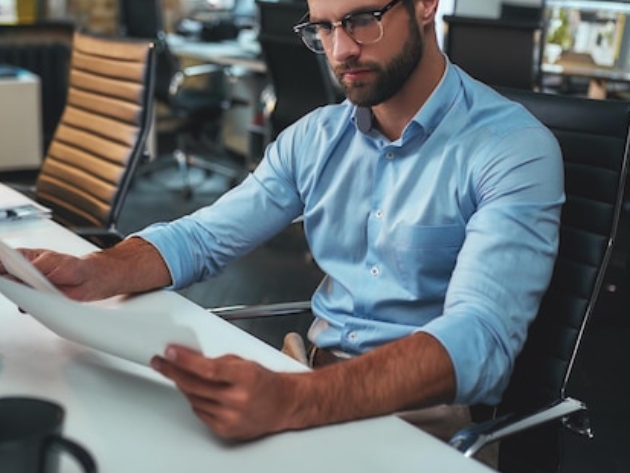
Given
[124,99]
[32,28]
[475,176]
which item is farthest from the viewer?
[32,28]

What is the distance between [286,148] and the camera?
1485 mm

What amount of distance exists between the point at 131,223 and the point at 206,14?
2728mm

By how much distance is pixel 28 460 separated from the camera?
66cm

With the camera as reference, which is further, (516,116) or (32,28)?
(32,28)

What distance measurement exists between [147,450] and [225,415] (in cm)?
9

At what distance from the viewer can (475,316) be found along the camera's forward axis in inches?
41.7

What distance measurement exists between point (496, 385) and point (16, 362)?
60cm

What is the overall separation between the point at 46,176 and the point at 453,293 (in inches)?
60.7

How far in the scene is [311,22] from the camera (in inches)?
52.2

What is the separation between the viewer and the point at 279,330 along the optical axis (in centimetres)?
286

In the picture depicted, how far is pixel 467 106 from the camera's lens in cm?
132

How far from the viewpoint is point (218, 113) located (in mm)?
4852

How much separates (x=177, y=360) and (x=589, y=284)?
0.68 meters

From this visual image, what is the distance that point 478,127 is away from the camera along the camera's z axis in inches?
50.2

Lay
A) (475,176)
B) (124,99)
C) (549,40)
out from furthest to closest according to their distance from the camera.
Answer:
(549,40)
(124,99)
(475,176)

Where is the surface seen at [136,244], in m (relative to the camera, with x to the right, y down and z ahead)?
(-0.28, 0.01, 1.32)

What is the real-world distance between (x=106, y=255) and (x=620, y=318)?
2.54 metres

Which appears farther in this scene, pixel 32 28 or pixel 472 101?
pixel 32 28

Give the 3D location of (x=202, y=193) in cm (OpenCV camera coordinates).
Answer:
(-64, -25, 477)

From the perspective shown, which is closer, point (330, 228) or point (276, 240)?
point (330, 228)

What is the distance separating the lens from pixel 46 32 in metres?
4.66

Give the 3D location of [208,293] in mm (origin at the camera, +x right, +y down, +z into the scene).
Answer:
(-425, 227, 3328)
